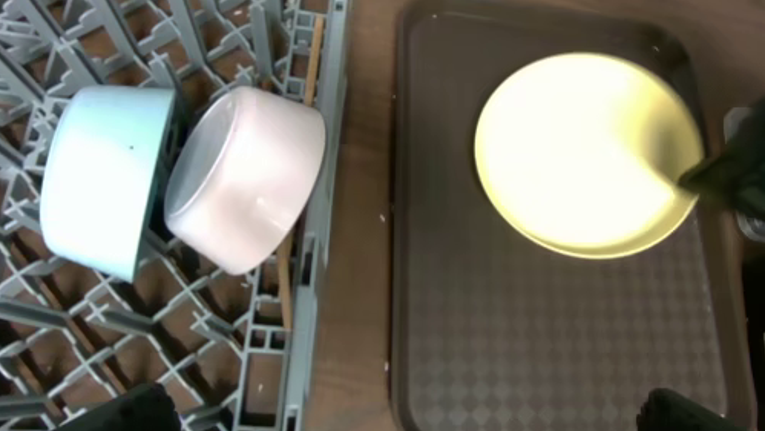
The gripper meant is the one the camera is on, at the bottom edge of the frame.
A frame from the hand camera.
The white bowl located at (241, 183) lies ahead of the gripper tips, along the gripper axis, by 18 cm.
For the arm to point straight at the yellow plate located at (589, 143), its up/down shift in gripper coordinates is 5 cm down.
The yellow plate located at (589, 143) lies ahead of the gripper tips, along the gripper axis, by 37 cm.
